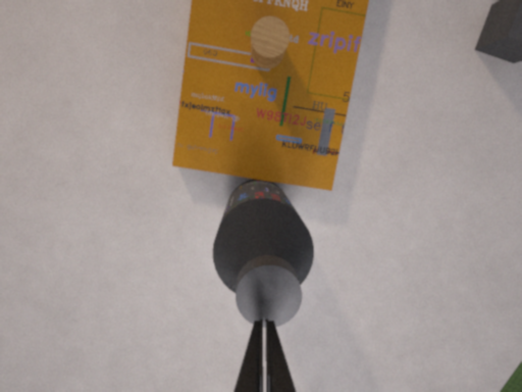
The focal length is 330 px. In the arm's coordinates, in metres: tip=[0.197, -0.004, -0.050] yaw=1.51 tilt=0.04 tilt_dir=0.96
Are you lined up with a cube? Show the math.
Cube: at (503, 32)
Where the gripper would land: (263, 321)
Error right in the picture ≈ 0.213 m
Error up in the picture ≈ 0.170 m
Picture right, in the arm's axes = (cos(yaw), sin(yaw)) = (cos(1.51), sin(1.51)) = (0.061, 0.998)
Picture up, in the arm's axes = (-sin(yaw), cos(yaw)) = (-0.998, 0.061)
Move = error right × picture right + error up × picture up = 0.213 × (0.061, 0.998) + 0.170 × (-0.998, 0.061) = (-0.157, 0.223) m
New position = tip + move = (0.197, -0.004) + (-0.157, 0.223) = (0.040, 0.219) m
Length of the move = √((-0.157)² + 0.223²) = 0.273 m
Lined up (within 0.02 m)? 0.273 ≥ 0.02, so no
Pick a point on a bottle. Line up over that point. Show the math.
Bottle: at (263, 236)
Where the gripper would land: (263, 321)
Error right in the picture ≈ 0.001 m
Error up in the picture ≈ 0.030 m
Picture right, in the arm's axes = (cos(yaw), sin(yaw)) = (cos(1.51), sin(1.51)) = (0.061, 0.998)
Picture up, in the arm's axes = (-sin(yaw), cos(yaw)) = (-0.998, 0.061)
Move = error right × picture right + error up × picture up = 0.001 × (0.061, 0.998) + 0.030 × (-0.998, 0.061) = (-0.030, 0.003) m
New position = tip + move = (0.197, -0.004) + (-0.030, 0.003) = (0.167, -0.001) m
Length of the move = √((-0.030)² + 0.003²) = 0.030 m
Already lined up (within 0.02 m)? 0.030 ≥ 0.02, so no
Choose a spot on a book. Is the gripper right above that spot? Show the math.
Book: at (269, 104)
Where the gripper would land: (263, 321)
Error right in the picture ≈ 0.013 m
Error up in the picture ≈ 0.112 m
Picture right, in the arm's axes = (cos(yaw), sin(yaw)) = (cos(1.51), sin(1.51)) = (0.061, 0.998)
Picture up, in the arm's axes = (-sin(yaw), cos(yaw)) = (-0.998, 0.061)
Move = error right × picture right + error up × picture up = 0.013 × (0.061, 0.998) + 0.112 × (-0.998, 0.061) = (-0.111, 0.020) m
New position = tip + move = (0.197, -0.004) + (-0.111, 0.020) = (0.086, 0.016) m
Length of the move = √((-0.111)² + 0.020²) = 0.113 m
Lined up (within 0.02 m)? 0.113 ≥ 0.02, so no
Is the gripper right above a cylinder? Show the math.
Cylinder: at (269, 42)
Where the gripper would land: (263, 321)
Error right in the picture ≈ 0.012 m
Error up in the picture ≈ 0.154 m
Picture right, in the arm's axes = (cos(yaw), sin(yaw)) = (cos(1.51), sin(1.51)) = (0.061, 0.998)
Picture up, in the arm's axes = (-sin(yaw), cos(yaw)) = (-0.998, 0.061)
Move = error right × picture right + error up × picture up = 0.012 × (0.061, 0.998) + 0.154 × (-0.998, 0.061) = (-0.153, 0.021) m
New position = tip + move = (0.197, -0.004) + (-0.153, 0.021) = (0.044, 0.017) m
Length of the move = √((-0.153)² + 0.021²) = 0.154 m
Lined up (within 0.02 m)? 0.154 ≥ 0.02, so no
